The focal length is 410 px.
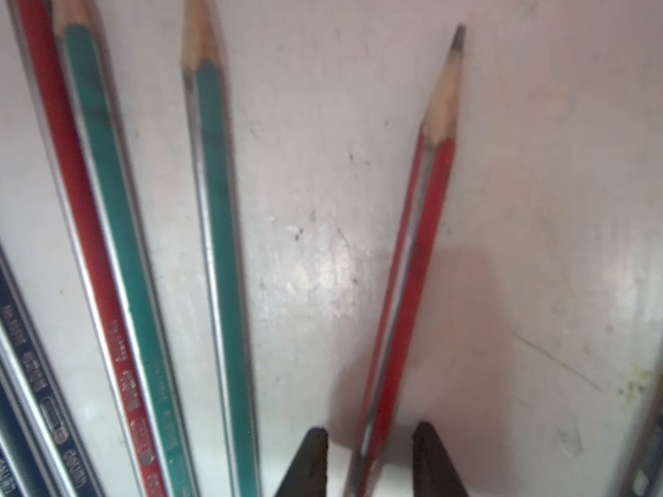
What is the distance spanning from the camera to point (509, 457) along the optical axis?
3.62 inches

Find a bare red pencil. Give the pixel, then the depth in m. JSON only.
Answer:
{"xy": [417, 243], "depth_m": 0.080}

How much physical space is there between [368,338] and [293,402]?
2.8cm

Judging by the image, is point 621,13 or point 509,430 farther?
point 509,430

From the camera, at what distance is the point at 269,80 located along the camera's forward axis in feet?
0.264

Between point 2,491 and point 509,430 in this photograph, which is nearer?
point 509,430

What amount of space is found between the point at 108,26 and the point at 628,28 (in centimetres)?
9.9

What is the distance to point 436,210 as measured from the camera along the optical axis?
0.077 meters

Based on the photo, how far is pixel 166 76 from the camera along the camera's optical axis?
0.088 meters

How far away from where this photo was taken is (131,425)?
12.3 cm

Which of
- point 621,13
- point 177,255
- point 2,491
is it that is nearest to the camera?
point 621,13

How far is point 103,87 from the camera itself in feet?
0.307

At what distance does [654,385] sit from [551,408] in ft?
0.065

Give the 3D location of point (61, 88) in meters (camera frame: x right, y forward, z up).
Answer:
(-0.059, 0.096, 0.034)

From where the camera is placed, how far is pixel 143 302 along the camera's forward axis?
4.33 inches

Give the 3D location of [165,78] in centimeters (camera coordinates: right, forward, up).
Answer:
(-3.4, 8.8, 3.4)

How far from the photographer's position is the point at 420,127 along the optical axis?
74mm

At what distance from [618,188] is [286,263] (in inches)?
2.65
